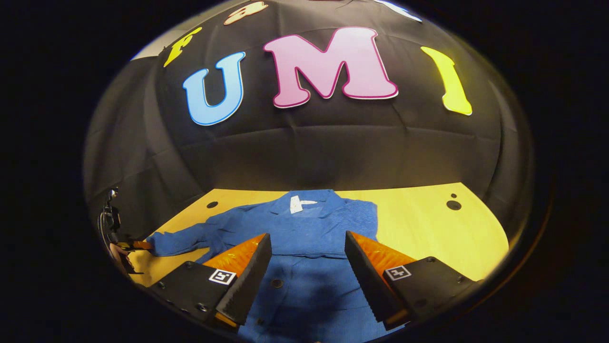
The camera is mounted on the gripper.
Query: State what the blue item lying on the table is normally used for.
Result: Wearing as clothing
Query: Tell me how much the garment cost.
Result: The photo doesn't show what the garment cost, so I can't tell.
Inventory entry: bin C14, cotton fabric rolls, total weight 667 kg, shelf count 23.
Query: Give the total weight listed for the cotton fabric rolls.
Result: 667 kg
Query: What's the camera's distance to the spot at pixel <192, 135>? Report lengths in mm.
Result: 532 millimetres
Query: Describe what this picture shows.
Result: A fisheye view shows a two-fingered gripper over a blue button-up garment on a yellowish tabletop, with colourful letters on a black cloth behind it.
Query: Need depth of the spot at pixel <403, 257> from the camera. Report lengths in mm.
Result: 79 millimetres
